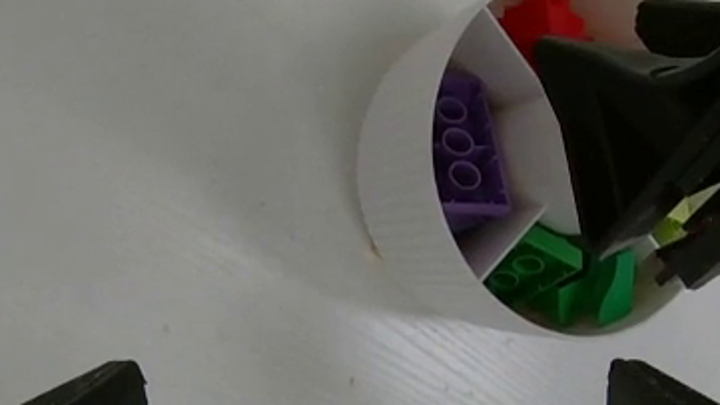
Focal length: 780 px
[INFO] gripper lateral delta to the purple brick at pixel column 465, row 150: Right: 33 mm
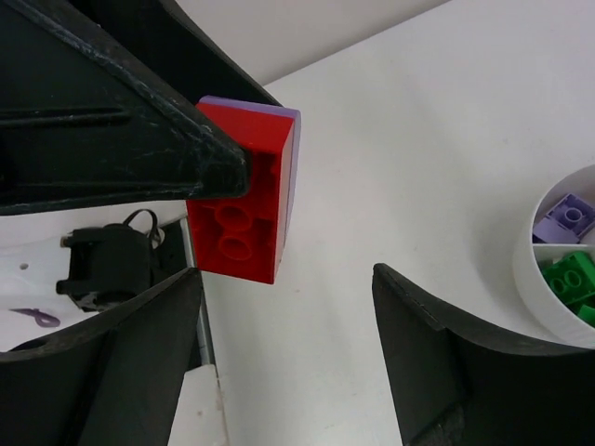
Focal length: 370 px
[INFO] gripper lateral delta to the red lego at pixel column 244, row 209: Left: 13 mm
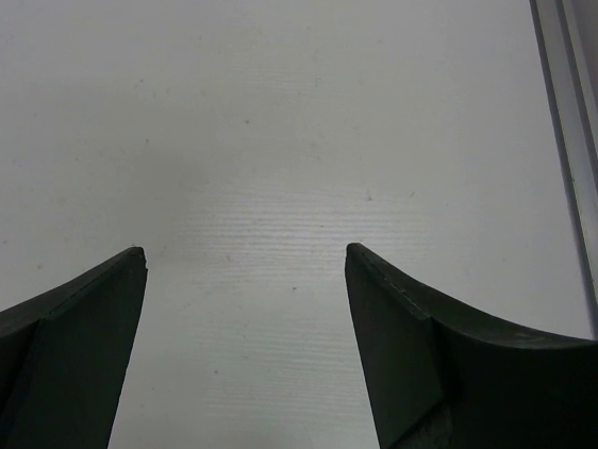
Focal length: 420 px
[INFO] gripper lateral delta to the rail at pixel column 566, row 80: Right: 310 mm
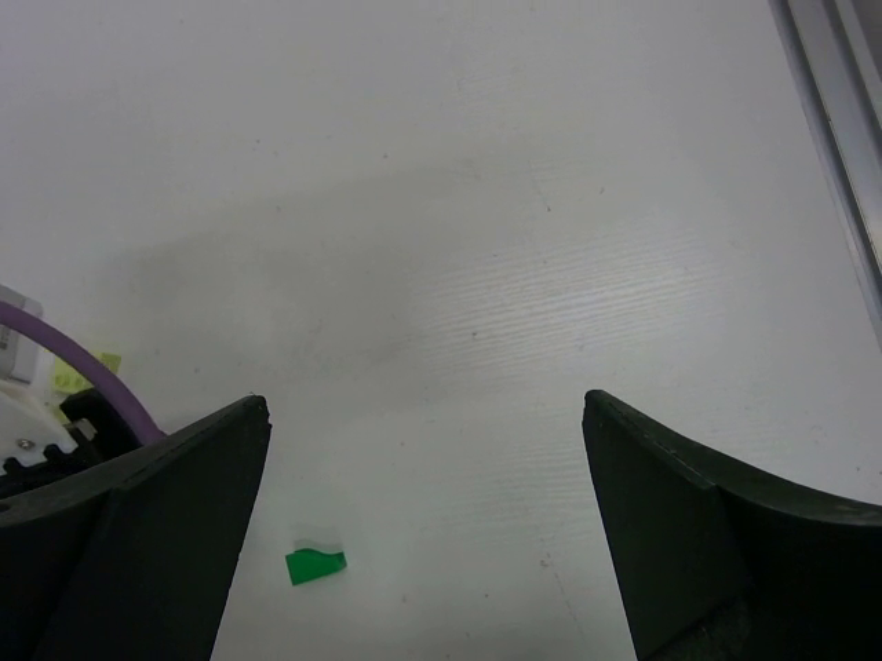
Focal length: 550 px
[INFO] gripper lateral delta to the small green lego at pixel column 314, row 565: Left: 74 mm
